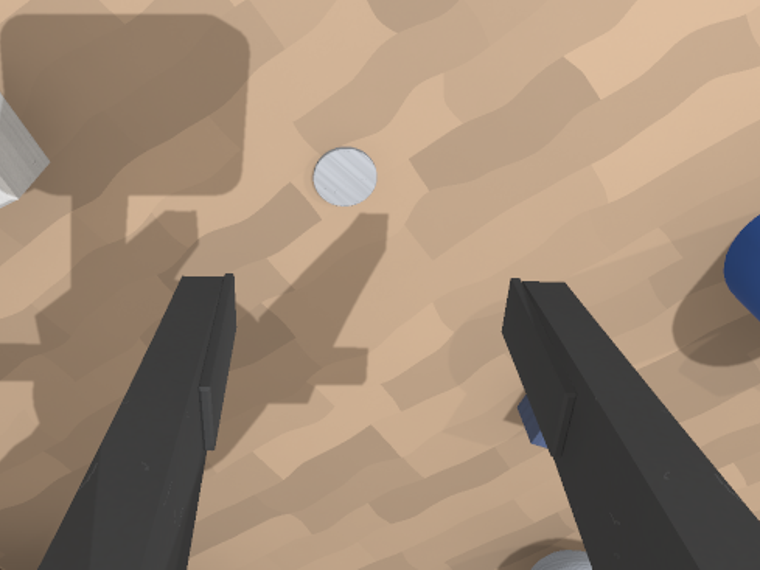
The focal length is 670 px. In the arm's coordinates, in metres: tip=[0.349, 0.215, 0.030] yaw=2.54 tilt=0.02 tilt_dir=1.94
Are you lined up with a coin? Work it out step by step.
Coin: at (345, 176)
Going straight down, the gripper lands at: (346, 133)
Gap right in the image ≈ 0.000 m
Gap up in the image ≈ -0.012 m
Image right, in the arm's axes = (cos(yaw), sin(yaw)) = (cos(2.54), sin(2.54)) = (-0.824, 0.566)
Image up, in the arm's axes = (-sin(yaw), cos(yaw)) = (-0.566, -0.824)
Move = gap right · image right + gap up · image up = 0.000 · (-0.824, 0.566) + (-0.012) · (-0.566, -0.824) = (0.007, 0.010) m
New position = tip + move = (0.349, 0.215) + (0.007, 0.010) = (0.356, 0.225) m
Length of the move = √(0.007² + 0.010²) = 0.012 m
Lined up (within 0.02 m)? 0.012 < 0.02, so yes
